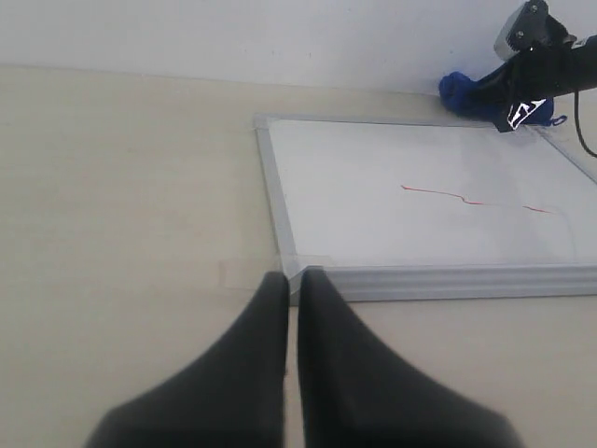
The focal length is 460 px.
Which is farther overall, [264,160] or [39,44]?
[39,44]

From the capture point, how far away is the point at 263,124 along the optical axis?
565 mm

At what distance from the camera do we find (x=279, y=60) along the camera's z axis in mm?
671

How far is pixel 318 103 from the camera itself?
2.145 ft

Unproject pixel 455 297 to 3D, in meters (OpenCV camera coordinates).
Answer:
(0.124, 0.073, 0.361)

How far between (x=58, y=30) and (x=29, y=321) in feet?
1.475

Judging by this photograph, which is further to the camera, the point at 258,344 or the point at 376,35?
the point at 376,35

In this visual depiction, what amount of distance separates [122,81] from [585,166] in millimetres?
603

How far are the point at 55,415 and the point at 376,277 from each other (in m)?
0.223

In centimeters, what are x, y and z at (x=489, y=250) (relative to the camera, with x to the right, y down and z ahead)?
(16.9, 4.2, 40.6)

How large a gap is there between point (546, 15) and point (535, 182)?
0.658 ft

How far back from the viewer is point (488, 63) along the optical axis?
2.364ft

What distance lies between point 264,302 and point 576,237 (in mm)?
430

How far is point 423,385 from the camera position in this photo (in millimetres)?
68

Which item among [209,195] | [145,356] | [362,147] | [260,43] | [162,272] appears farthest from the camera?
[260,43]

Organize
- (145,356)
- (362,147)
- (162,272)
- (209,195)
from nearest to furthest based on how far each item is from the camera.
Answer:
(145,356)
(162,272)
(209,195)
(362,147)

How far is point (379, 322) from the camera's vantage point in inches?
13.12

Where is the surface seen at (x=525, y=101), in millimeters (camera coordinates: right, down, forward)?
(287, -128, 582)

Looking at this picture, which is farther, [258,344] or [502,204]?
[502,204]

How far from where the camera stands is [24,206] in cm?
39.7

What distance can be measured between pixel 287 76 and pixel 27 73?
1.150 feet

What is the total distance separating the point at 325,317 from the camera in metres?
0.092

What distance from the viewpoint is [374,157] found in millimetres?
527
